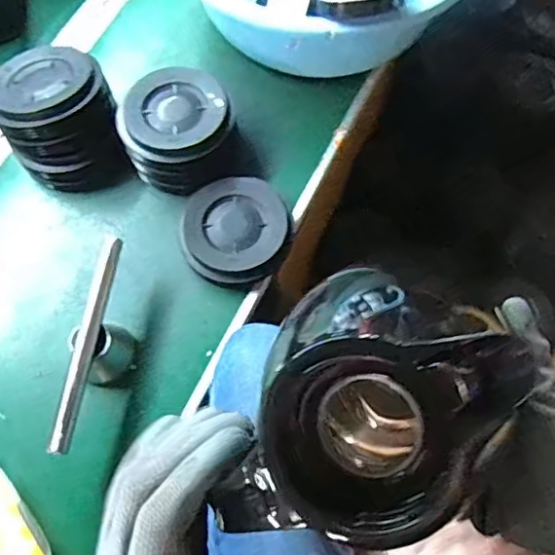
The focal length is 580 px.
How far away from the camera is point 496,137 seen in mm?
891

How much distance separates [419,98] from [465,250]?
0.250 m

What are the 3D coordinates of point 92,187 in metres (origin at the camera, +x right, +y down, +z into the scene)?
(-0.213, -0.103, 0.666)

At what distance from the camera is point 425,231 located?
93.9 centimetres

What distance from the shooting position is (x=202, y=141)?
601 mm

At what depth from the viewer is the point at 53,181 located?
657 mm

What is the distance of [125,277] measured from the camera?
62.0 cm

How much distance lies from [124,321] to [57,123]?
23.0 cm

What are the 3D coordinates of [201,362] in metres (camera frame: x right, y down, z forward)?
(-0.078, 0.087, 0.596)

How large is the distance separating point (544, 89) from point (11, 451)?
838mm

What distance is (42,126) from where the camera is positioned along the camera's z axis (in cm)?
62.1

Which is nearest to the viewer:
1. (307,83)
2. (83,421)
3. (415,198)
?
(83,421)

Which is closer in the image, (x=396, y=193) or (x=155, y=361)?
(x=155, y=361)

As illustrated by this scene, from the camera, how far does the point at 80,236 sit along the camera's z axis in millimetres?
647

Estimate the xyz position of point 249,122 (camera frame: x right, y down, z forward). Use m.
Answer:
(-0.035, -0.195, 0.729)

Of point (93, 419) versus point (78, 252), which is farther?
point (78, 252)

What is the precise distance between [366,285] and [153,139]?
359 mm

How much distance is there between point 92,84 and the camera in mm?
623

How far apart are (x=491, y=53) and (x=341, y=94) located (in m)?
0.298

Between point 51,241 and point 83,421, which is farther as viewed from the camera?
point 51,241

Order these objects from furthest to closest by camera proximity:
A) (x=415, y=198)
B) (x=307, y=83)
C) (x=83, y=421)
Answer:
(x=415, y=198), (x=307, y=83), (x=83, y=421)

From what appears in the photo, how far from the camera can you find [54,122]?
0.623m

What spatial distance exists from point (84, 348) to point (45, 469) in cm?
12.7
